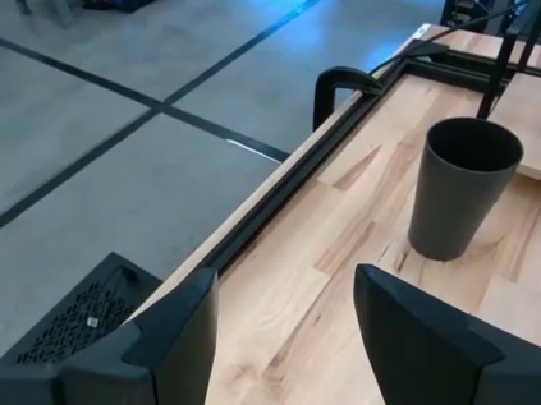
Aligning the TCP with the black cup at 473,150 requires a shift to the right.
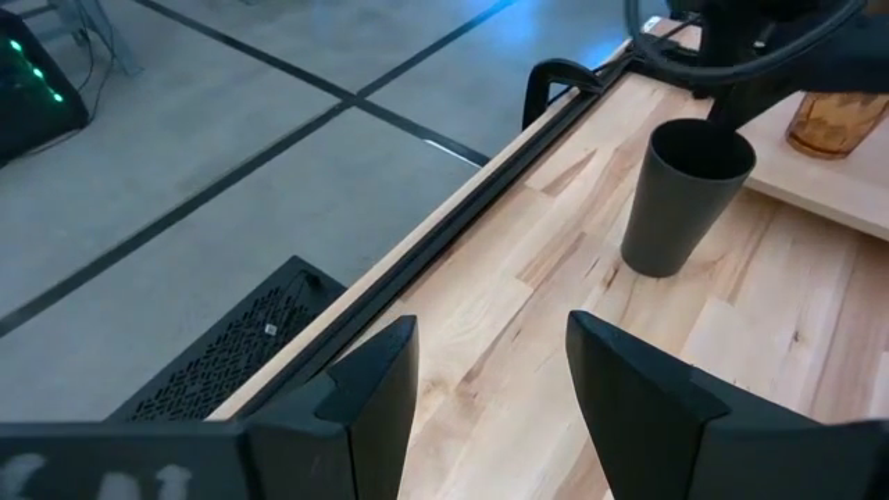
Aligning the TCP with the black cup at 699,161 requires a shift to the right.
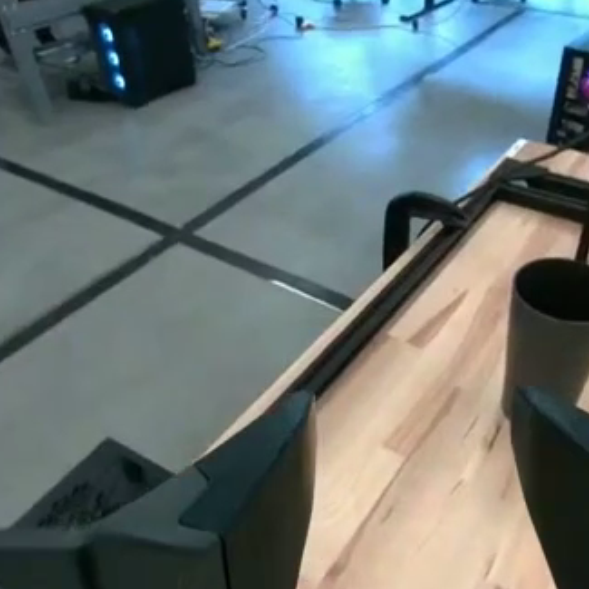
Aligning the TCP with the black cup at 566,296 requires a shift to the right.
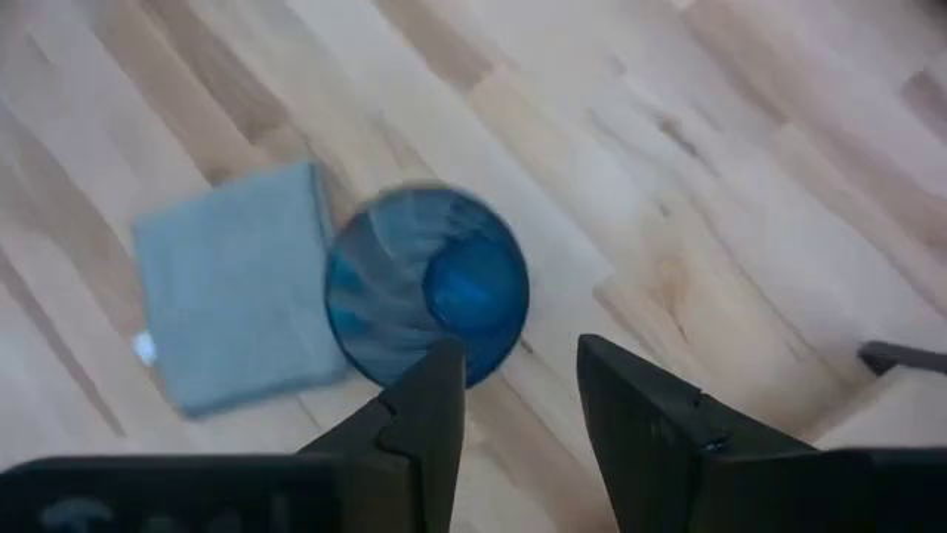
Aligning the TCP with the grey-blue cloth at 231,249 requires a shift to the left.
